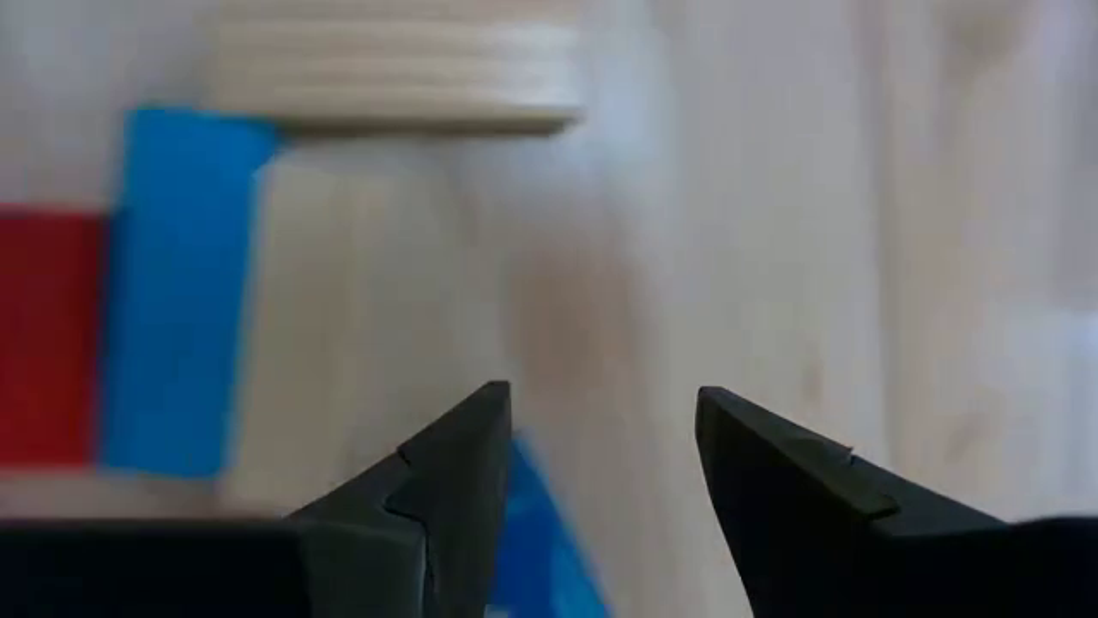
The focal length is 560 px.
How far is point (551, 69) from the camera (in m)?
0.133
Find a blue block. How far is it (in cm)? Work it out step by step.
Location: (177, 287)
Endpoints: (149, 471), (204, 113)
Apparent span = √((204 − 149)² + (471 − 113)²) = 362 px
True span ≈ 7.5 cm
Depth = focal length × true span ÷ apparent span = 560 × 7.5 ÷ 362 = 11.6 cm
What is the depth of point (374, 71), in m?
0.126
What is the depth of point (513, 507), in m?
0.144
